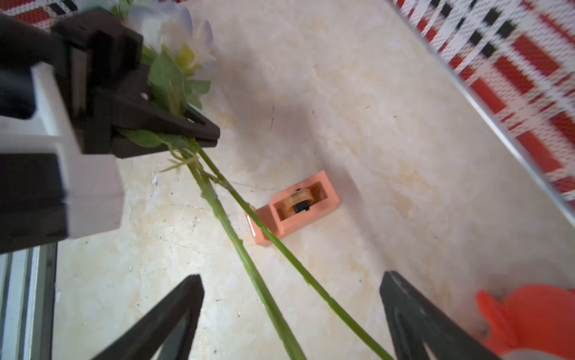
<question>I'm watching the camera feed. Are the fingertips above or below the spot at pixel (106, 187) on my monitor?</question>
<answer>Below</answer>
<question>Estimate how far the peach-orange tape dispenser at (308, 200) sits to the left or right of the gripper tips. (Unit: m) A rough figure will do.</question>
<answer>Right by 0.02 m</answer>
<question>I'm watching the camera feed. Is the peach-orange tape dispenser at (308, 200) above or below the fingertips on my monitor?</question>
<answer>Above</answer>
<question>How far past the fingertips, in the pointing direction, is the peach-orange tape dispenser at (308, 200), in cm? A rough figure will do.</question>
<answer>Approximately 15 cm</answer>
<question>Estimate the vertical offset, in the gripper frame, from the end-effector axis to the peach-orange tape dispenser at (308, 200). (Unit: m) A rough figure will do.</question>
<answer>Down by 0.05 m</answer>
